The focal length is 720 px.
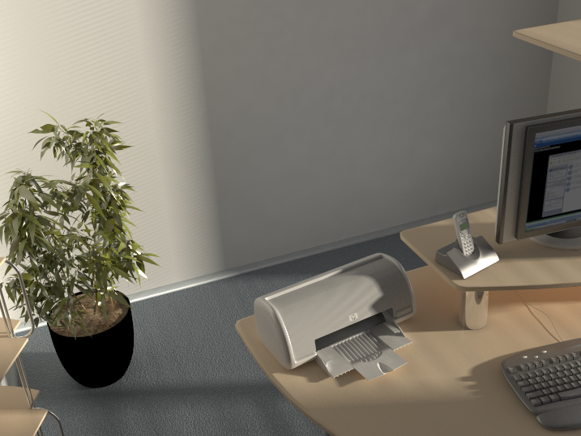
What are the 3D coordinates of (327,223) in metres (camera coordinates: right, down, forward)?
(0.20, 0.03, 3.79)

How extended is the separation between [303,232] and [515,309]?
1750 millimetres

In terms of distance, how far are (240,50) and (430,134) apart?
1177 mm

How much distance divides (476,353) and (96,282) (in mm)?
1530

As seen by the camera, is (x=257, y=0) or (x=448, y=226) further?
(x=257, y=0)

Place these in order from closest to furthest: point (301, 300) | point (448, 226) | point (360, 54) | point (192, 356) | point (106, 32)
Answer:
point (301, 300) → point (448, 226) → point (106, 32) → point (192, 356) → point (360, 54)

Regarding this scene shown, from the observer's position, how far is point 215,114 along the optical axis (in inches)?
129

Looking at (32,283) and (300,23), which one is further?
(300,23)

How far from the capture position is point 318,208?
3729 millimetres

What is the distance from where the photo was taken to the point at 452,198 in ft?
13.3

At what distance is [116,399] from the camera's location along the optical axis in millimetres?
2956

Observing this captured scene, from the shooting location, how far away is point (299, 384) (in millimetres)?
1905

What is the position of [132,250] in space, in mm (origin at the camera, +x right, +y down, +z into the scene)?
(-631, 130, 2892)

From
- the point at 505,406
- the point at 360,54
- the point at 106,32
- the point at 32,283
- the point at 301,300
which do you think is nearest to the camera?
the point at 505,406

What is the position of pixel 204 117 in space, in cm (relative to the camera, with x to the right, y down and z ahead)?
(-39, -46, 327)

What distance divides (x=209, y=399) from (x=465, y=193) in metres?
1.94

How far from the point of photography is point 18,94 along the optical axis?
115 inches

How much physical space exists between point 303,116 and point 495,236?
4.89 feet

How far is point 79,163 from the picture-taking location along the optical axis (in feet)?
10.3

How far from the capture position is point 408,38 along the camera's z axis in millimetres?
3479

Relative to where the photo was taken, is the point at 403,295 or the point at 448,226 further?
the point at 448,226

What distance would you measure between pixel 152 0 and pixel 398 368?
6.12 feet

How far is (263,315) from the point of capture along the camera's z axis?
1968mm
